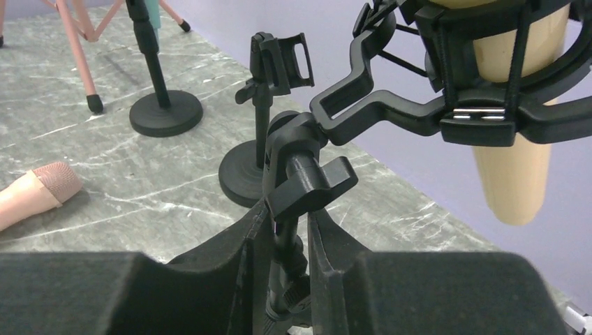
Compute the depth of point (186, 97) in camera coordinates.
roughly 50.1 centimeters
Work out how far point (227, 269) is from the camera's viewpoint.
roughly 6.7 centimeters
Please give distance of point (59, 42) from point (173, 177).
roughly 50.8 centimeters
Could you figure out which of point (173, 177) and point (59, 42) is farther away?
point (59, 42)
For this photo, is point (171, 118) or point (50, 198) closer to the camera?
point (50, 198)
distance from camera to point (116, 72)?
roughly 57.1 centimeters
